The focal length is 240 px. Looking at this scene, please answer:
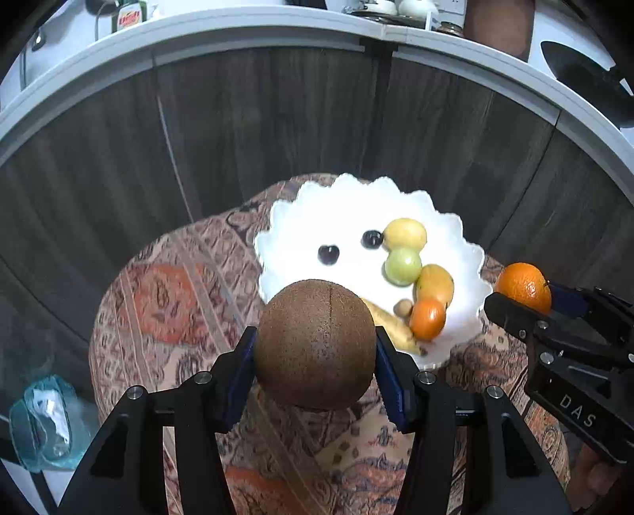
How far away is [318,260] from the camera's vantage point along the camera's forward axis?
0.319 meters

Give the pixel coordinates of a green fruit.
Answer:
(402, 266)

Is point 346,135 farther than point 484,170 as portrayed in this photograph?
Yes

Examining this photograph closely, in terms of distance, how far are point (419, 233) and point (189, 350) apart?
1.037 ft

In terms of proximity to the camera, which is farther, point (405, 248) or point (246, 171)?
point (246, 171)

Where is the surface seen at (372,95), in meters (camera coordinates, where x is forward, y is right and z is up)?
(0.445, 0.135, 0.399)

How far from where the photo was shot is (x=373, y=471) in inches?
6.68

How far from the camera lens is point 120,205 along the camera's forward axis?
298 mm

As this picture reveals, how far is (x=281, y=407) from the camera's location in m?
0.212

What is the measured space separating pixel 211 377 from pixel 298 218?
26.5cm

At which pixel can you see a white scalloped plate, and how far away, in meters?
(300,221), 0.320 meters

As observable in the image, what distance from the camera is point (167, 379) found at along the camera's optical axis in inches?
8.32

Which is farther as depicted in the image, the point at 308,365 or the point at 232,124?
the point at 232,124

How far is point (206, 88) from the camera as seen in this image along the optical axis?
264mm

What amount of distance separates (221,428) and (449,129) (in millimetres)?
512

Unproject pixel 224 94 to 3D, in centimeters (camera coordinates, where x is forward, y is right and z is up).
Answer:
(28.9, -14.0, 27.1)

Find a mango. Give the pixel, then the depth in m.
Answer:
(434, 282), 0.265 m

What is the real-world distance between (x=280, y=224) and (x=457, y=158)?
0.358 metres

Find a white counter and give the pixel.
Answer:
(237, 18)

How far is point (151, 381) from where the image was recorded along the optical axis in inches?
8.12

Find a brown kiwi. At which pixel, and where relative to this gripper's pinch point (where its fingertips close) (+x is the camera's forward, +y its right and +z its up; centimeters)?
(314,344), offset (-4.4, 0.1, 0.7)

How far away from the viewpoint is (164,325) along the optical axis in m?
0.252

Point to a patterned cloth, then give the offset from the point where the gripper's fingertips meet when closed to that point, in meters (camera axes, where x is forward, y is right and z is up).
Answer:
(166, 293), offset (0.149, -0.195, 0.002)
